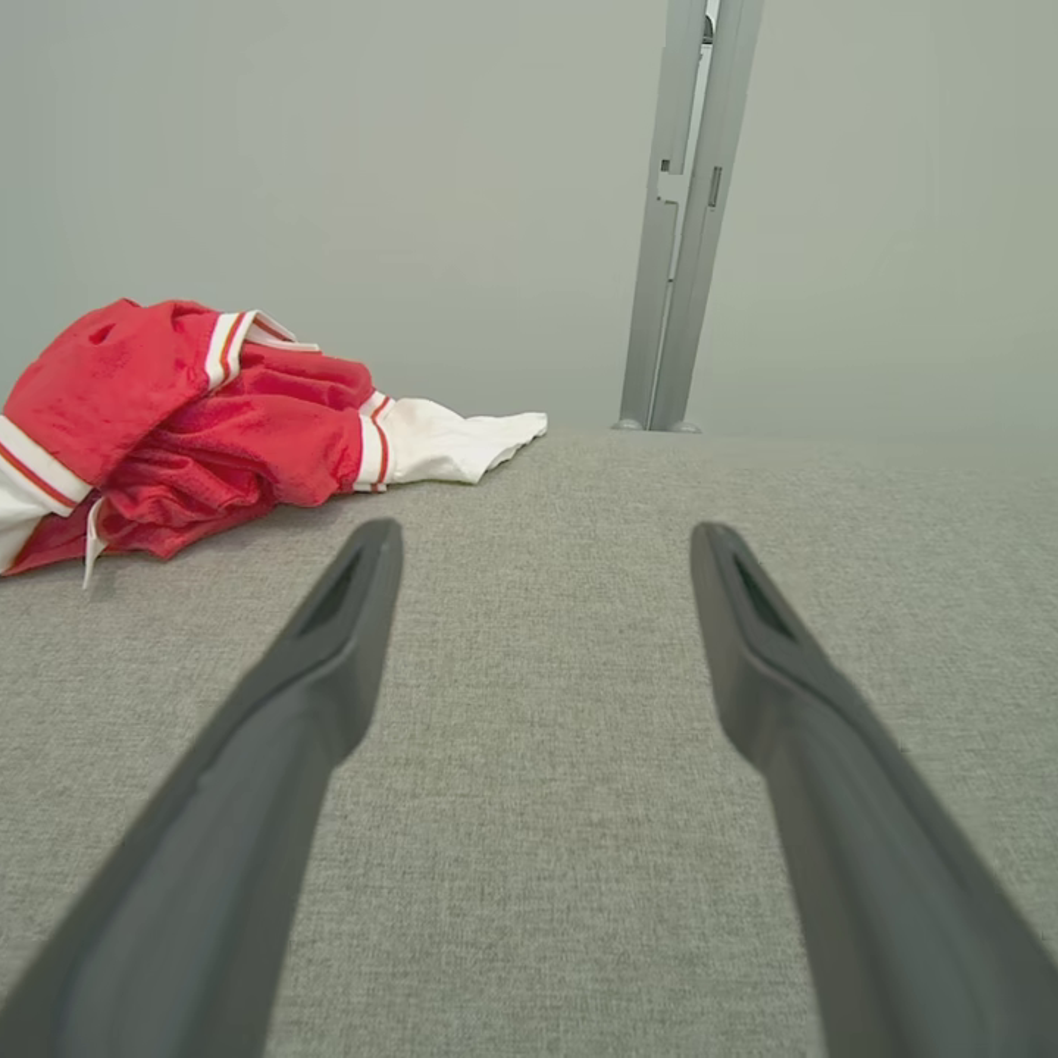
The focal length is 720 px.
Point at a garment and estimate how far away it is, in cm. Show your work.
Location: (181, 420)
Endpoints: (159, 304), (214, 531)
Size in pixels = √((214 − 159)² + (531 − 304)²) = 234 px
Actual size ≈ 10.9 cm
Depth = focal length × actual size ÷ size in pixels = 720 × 10.9 ÷ 234 = 33.5 cm
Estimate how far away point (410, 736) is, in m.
0.238
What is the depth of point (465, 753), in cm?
23.4
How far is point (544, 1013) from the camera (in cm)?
17.4
